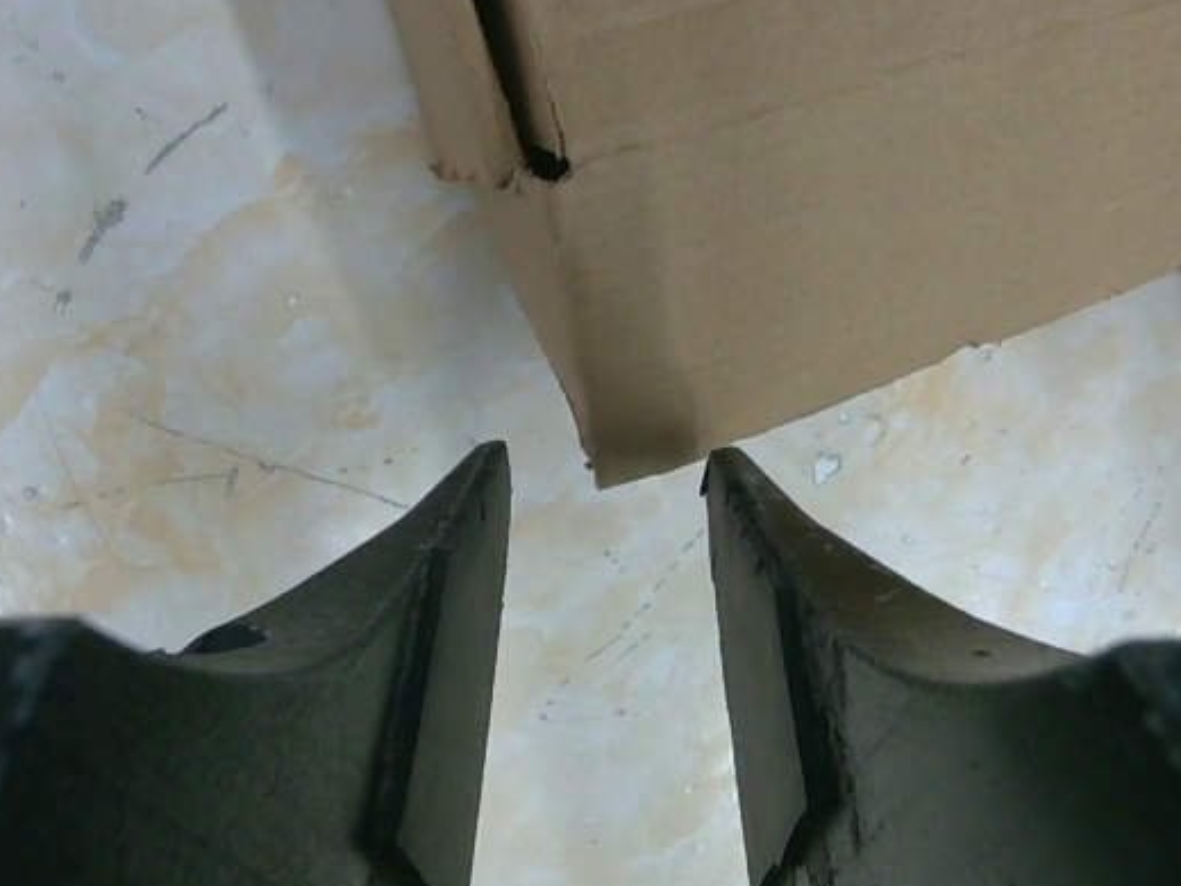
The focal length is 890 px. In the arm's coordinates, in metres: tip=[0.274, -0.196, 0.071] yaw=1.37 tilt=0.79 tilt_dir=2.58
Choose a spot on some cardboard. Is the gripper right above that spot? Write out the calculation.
Cardboard: at (816, 105)
Going straight down, the gripper lands at: (619, 472)
Error right in the image ~ 0.027 m
Error up in the image ~ 0.059 m
Image right, in the arm's axes = (cos(yaw), sin(yaw)) = (cos(1.37), sin(1.37)) = (0.199, 0.980)
Image up, in the arm's axes = (-sin(yaw), cos(yaw)) = (-0.980, 0.199)
Move = error right * image right + error up * image up = 0.027 * (0.199, 0.980) + 0.059 * (-0.980, 0.199) = (-0.052, 0.038) m
Target = tip + move = (0.274, -0.196) + (-0.052, 0.038) = (0.222, -0.158) m
Length of the move = sqrt((-0.052)**2 + 0.038**2) = 0.064 m
Lined up (within 0.02 m)? 0.064 >= 0.02, so no
